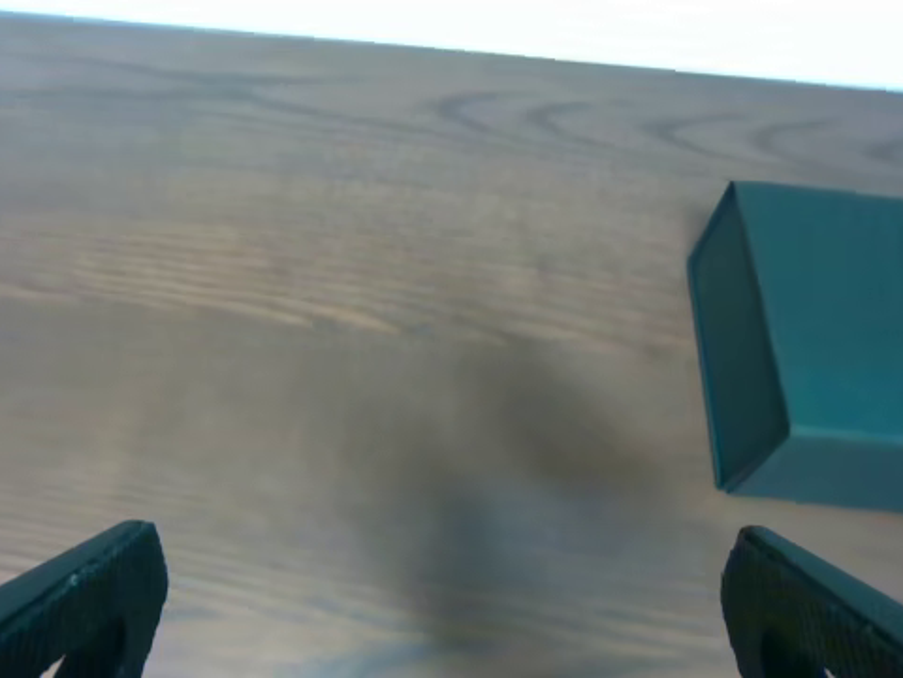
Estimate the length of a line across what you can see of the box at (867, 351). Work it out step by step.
True span ~ 18.7 cm
Edge pixels: (849, 506), (885, 199)
Span in the image = sqrt((885 - 849)**2 + (506 - 199)**2) = 309 px
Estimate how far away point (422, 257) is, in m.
0.446
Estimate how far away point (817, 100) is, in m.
0.582
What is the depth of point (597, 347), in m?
0.406
